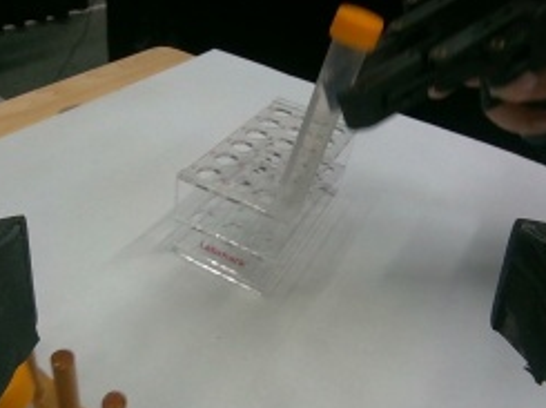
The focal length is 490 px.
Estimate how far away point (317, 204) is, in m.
0.435
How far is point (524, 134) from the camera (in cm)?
26.8
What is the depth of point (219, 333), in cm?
31.6
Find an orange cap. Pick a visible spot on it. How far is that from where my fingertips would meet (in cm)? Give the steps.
Where the fingertips would meet: at (259, 251), depth: about 11.4 cm
Orange cap: at (355, 27), depth: about 20.4 cm
Forward = object depth - fingertip depth = 20.4 - 11.4 = 9.0 cm
Right of the fingertips: about 4.8 cm
Down from the fingertips: about -8.8 cm
Total distance = sqrt(forward^2 + right^2 + down^2) = sqrt(9.0^2 + 4.8^2 + (-8.8)^2) = 13.5 cm
